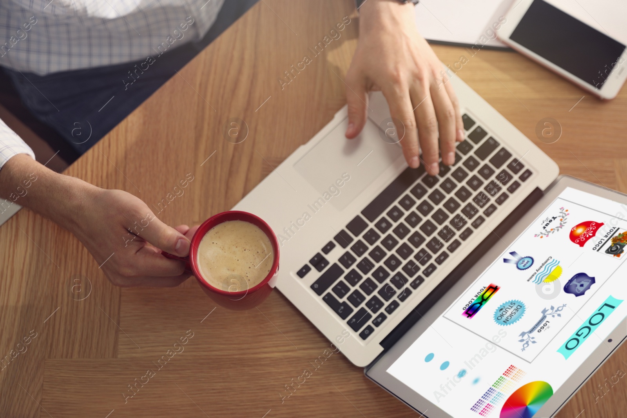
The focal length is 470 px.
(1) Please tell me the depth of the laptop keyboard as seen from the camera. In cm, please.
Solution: 53.6 centimetres
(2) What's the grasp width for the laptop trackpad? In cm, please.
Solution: 11.4 centimetres
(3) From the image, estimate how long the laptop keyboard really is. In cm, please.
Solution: 27.0 centimetres
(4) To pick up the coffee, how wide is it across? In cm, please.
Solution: 7.4 centimetres
